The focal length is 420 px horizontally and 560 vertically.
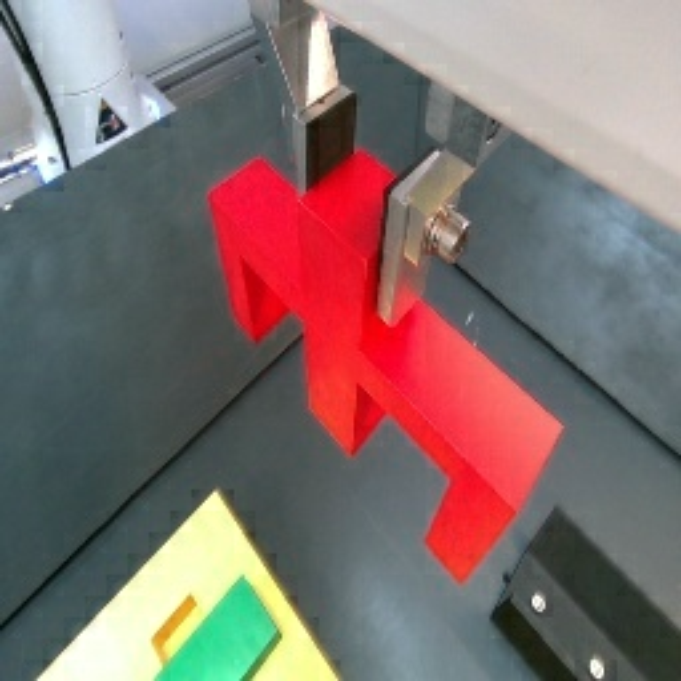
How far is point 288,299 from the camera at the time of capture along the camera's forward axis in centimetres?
18.1

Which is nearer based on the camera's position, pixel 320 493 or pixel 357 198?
pixel 357 198

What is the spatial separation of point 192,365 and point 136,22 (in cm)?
54.2

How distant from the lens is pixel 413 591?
0.351 metres

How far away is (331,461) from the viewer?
1.325ft

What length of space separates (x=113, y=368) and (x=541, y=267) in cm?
45.4

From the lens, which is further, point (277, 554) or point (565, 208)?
point (565, 208)

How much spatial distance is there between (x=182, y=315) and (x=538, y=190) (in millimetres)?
403

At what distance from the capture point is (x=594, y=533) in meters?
0.378

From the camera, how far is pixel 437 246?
0.117 meters

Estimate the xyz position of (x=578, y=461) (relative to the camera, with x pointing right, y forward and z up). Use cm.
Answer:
(24.5, 41.1, -8.8)

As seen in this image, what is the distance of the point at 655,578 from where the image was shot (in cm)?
36.1

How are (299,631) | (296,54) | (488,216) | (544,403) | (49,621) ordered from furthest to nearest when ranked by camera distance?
(488,216)
(544,403)
(49,621)
(299,631)
(296,54)

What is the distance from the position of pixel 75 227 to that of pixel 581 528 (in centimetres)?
48.6

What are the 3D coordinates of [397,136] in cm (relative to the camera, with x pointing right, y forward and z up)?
(8.4, 53.4, 19.9)

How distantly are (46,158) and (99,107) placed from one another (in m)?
0.088

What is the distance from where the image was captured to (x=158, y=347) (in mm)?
379

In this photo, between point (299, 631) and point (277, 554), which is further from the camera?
point (277, 554)

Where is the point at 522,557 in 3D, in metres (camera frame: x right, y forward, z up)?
(0.165, 0.358, -0.139)

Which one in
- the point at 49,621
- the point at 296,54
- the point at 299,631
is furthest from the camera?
the point at 49,621

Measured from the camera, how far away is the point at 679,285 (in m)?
0.410

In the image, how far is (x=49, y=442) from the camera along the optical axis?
13.24 inches

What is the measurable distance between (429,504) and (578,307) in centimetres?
24.1
